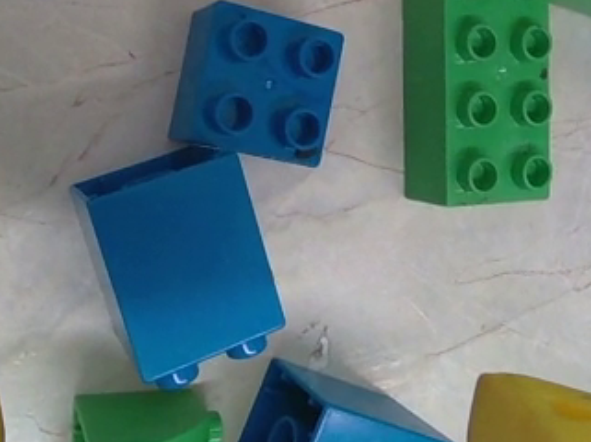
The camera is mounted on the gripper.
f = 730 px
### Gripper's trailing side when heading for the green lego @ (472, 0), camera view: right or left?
left

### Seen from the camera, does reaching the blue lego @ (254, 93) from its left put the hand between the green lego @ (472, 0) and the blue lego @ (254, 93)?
no

